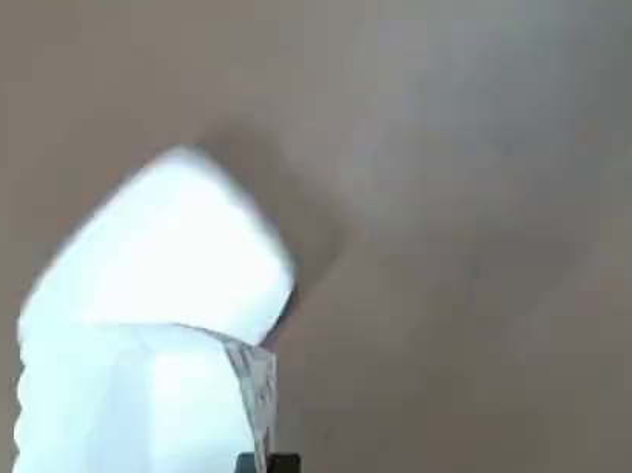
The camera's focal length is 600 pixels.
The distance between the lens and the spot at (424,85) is 32.6 cm.
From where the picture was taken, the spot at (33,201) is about 36.9 cm away.
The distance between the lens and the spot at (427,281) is 33.4 cm.
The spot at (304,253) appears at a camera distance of 34.4 cm.
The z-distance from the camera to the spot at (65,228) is 36.7 cm.
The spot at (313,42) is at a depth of 33.4 cm.
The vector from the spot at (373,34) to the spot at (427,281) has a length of 13.8 cm.
